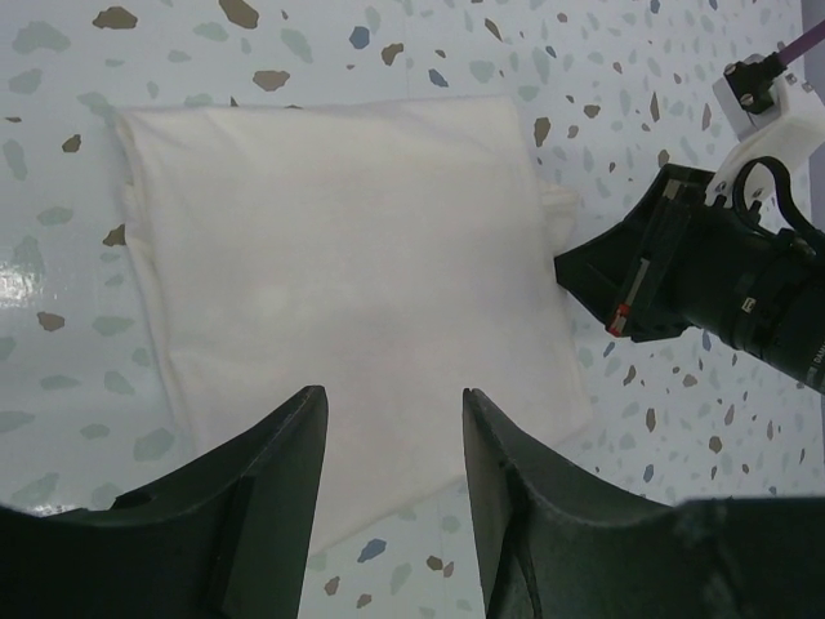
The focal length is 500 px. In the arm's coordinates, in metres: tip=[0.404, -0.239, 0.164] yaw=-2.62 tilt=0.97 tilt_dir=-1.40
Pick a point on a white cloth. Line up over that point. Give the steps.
White cloth: at (351, 250)
Going straight down, the gripper lands at: (282, 366)
Error right in the picture ≈ 0.040 m
Error up in the picture ≈ 0.068 m
Picture right, in the arm's axes = (cos(yaw), sin(yaw)) = (cos(-2.62), sin(-2.62)) = (-0.867, -0.498)
Picture up, in the arm's axes = (-sin(yaw), cos(yaw)) = (0.498, -0.867)
Move = error right * picture right + error up * picture up = 0.040 * (-0.867, -0.498) + 0.068 * (0.498, -0.867) = (-0.001, -0.079) m
Target = tip + move = (0.404, -0.239) + (-0.001, -0.079) = (0.403, -0.318) m
Distance to move = sqrt((-0.001)^2 + (-0.079)^2) = 0.079 m
Lined up to begin with (within 0.02 m)? 0.079 >= 0.02, so no
